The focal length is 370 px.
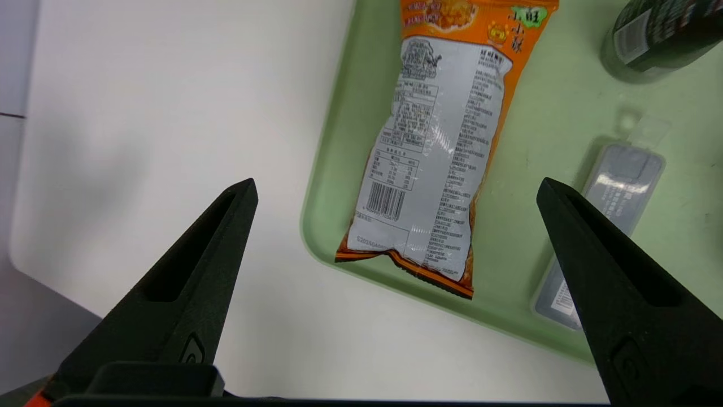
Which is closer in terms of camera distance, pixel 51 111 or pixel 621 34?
pixel 621 34

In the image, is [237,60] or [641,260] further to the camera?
[237,60]

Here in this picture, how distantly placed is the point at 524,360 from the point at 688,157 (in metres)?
0.17

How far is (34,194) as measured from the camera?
0.47m

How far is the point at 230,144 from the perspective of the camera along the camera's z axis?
0.35m

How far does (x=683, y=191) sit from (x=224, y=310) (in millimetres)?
277

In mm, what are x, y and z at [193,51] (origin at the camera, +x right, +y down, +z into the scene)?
(-173, -156, 368)

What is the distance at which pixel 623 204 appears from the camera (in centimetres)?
23.1

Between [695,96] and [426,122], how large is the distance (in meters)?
0.17

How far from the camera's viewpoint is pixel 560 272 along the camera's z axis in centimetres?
24.4

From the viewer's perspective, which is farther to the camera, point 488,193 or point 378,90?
point 378,90

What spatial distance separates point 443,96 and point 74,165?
17.75 inches

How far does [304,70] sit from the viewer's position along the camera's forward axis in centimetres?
32.5

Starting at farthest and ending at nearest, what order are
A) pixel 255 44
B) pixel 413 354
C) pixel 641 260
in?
pixel 255 44 → pixel 413 354 → pixel 641 260

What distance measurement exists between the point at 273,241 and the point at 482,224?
0.610ft

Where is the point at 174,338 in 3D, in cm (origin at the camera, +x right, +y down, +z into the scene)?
(-3.5, 2.5, 6.7)

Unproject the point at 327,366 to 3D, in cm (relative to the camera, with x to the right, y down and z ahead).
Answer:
(-3.3, 14.3, 32.5)

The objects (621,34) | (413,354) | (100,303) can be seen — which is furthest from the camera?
(100,303)

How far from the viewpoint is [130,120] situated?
1.317ft

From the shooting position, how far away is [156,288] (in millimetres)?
78

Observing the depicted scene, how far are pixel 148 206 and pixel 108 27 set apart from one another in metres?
0.21

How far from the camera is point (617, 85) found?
0.24 meters

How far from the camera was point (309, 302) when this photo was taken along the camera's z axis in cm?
33.0
